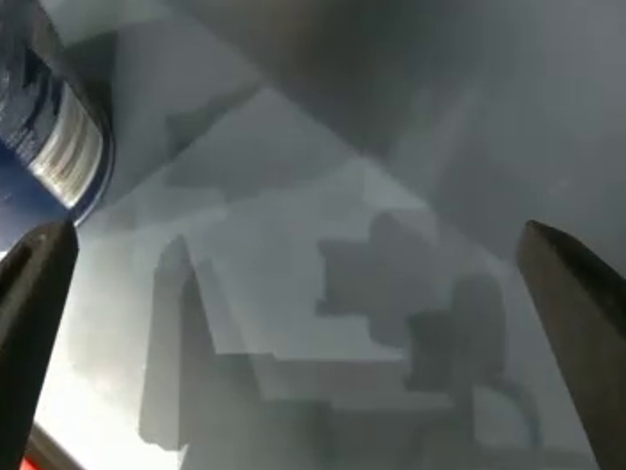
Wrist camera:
camera-to-point at <625, 412> distance (millimeters): 91
viewer distance to the point at <107, 435> (millimeters): 181
camera range to the point at <98, 451> (millimeters): 179
viewer distance to the point at <109, 318> (millimeters): 191
